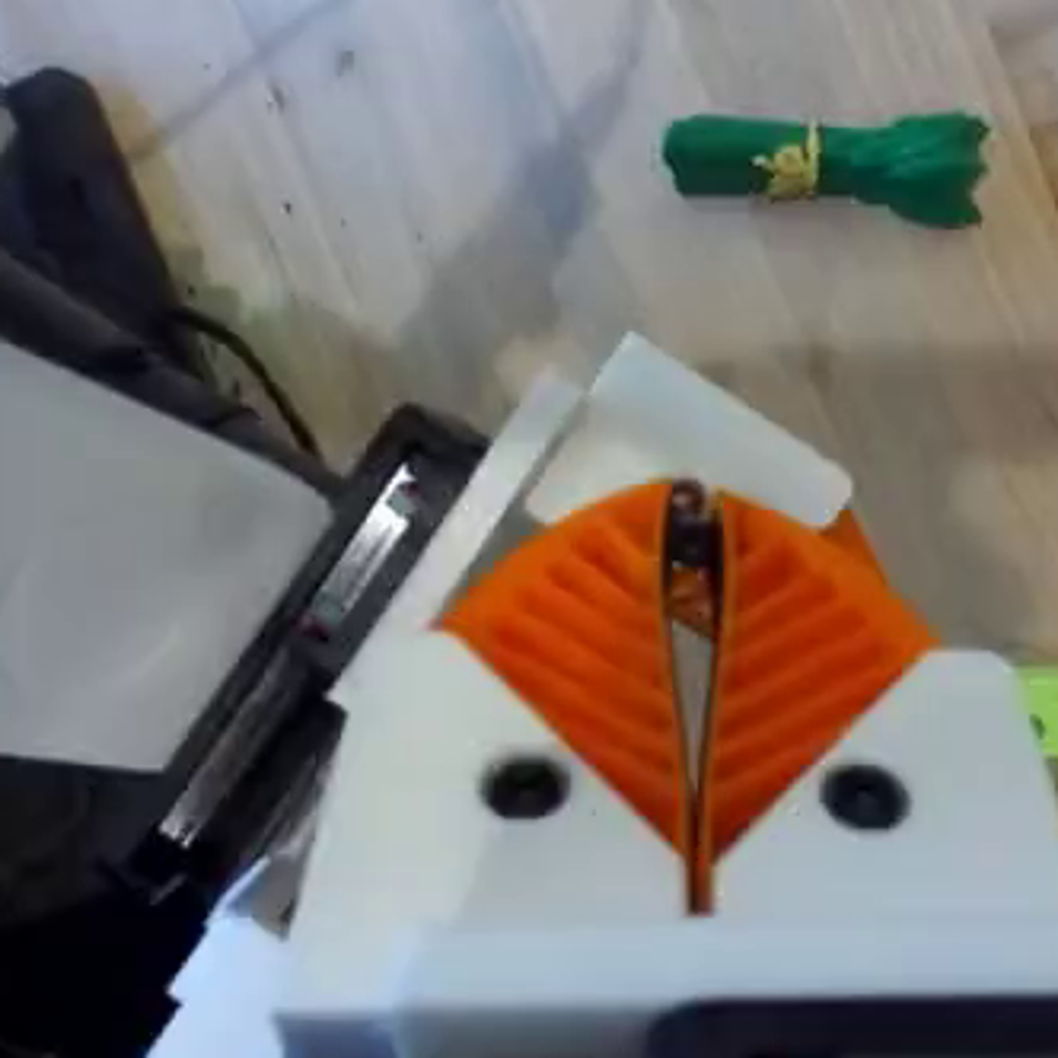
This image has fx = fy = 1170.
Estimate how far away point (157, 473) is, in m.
0.176
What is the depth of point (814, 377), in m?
0.380
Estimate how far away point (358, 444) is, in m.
0.400
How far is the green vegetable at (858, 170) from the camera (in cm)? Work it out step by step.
Physical size ≈ 9.4 cm
Edges: (670, 170), (983, 170)
Size in pixels = 983 - 670 = 313 px
Depth = focal length * physical size / size in pixels = 1170 * 9.4 / 313 = 35.1 cm
